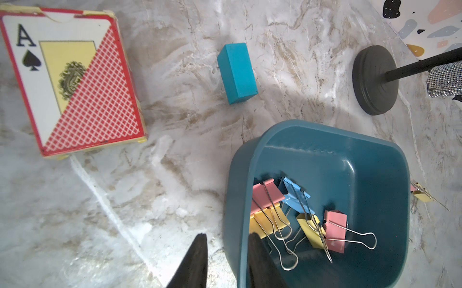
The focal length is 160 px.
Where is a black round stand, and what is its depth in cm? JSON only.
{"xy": [376, 73], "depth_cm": 27.0}
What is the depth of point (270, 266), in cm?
6.7
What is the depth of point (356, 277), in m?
0.20
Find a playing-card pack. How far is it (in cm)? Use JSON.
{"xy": [65, 47], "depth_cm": 11.4}
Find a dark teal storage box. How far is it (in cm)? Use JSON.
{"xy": [350, 169], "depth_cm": 25.9}
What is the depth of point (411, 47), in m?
0.39
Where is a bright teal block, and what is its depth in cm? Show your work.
Pixel: (233, 58)
Edges: (221, 76), (252, 68)
Size in the image = √((252 - 221)² + (76 - 68)²) = 32 px
Real size ≈ 3.3 cm
Depth = focal length × real size / size in the image = 160 × 3.3 / 32 = 16.5 cm
